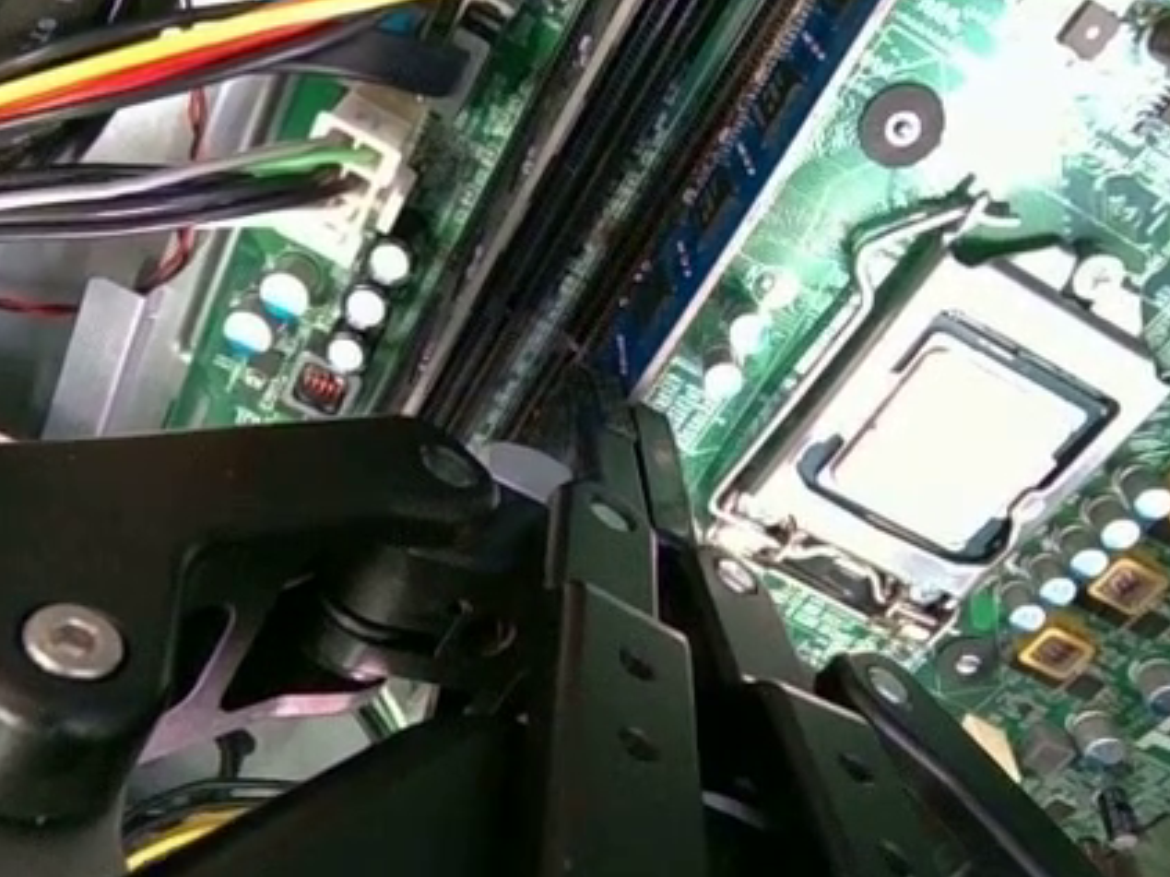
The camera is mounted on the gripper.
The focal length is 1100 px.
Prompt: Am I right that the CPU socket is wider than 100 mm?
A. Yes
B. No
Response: B

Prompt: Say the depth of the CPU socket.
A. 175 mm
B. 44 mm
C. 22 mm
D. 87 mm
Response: A

